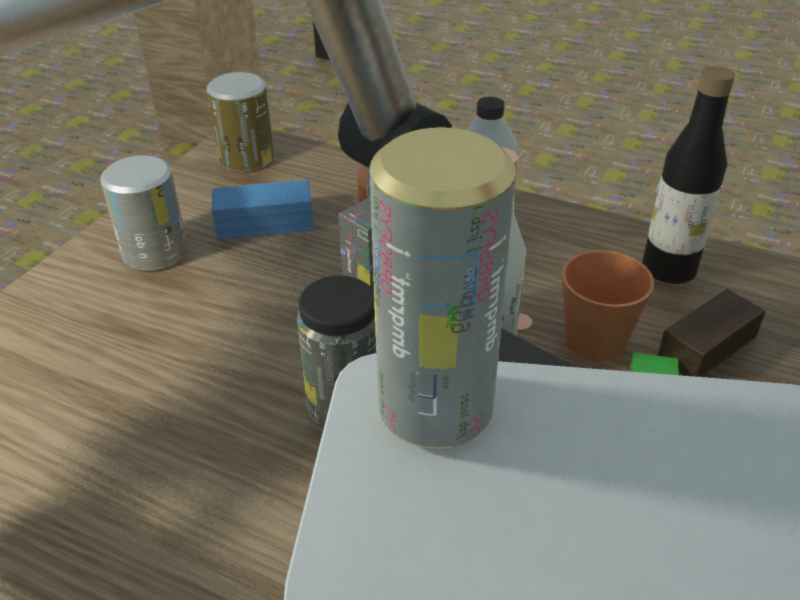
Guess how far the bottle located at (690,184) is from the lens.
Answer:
32.5 inches
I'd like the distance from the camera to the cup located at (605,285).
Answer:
32.8 inches
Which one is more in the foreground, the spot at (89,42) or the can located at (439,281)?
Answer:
the can located at (439,281)
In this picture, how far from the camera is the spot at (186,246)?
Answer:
37.4 inches
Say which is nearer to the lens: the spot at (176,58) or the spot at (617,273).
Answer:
the spot at (617,273)
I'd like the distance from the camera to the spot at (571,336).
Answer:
32.0 inches
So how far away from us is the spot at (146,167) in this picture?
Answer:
35.1 inches
